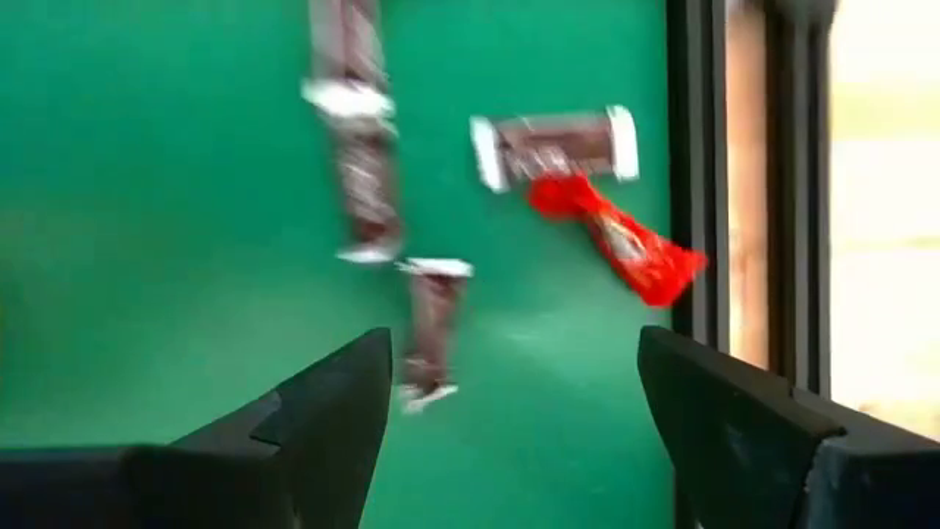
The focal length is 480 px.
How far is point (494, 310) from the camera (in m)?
0.243
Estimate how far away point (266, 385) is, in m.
0.235
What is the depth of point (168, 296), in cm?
23.1
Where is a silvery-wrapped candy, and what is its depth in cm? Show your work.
Pixel: (533, 146)
Opposite edges: (476, 155), (634, 142)
Apparent span = √((634 − 476)² + (155 − 142)²) = 159 px
Actual span ≈ 8.1 cm
Distance = focal length × actual span ÷ apparent span = 480 × 8.1 ÷ 159 = 24.5 cm
